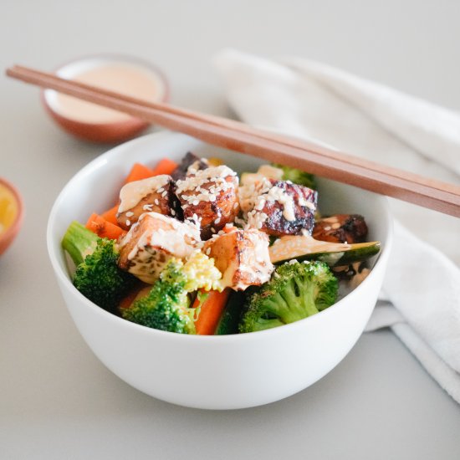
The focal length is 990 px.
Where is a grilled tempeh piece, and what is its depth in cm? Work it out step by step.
Location: (155, 245)
Edges: (118, 264), (194, 225)
Size in pixels = √((194 − 118)² + (264 − 225)²) = 85 px
Actual size ≈ 3.7 cm
Depth = focal length × actual size ÷ size in pixels = 990 × 3.7 ÷ 85 = 43.1 cm
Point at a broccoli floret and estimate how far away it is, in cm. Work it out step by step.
Location: (175, 295)
Edges: (142, 324), (212, 261)
Size in pixels = √((212 − 142)² + (324 − 261)²) = 94 px
Actual size ≈ 4.0 cm
Depth = focal length × actual size ÷ size in pixels = 990 × 4.0 ÷ 94 = 42.1 cm
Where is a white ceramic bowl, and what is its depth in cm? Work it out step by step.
Location: (212, 355)
Edges: (47, 237), (345, 352)
Size in pixels = √((345 − 47)² + (352 − 237)²) = 319 px
Actual size ≈ 13.8 cm
Depth = focal length × actual size ÷ size in pixels = 990 × 13.8 ÷ 319 = 42.8 cm
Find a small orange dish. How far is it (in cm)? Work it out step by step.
Location: (112, 81)
Edges: (52, 115), (164, 78)
Size in pixels = √((164 − 52)² + (115 − 78)²) = 118 px
Actual size ≈ 7.7 cm
Depth = focal length × actual size ÷ size in pixels = 990 × 7.7 ÷ 118 = 64.6 cm
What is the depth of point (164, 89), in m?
0.640
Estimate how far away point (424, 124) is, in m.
0.602
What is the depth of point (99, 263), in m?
0.435
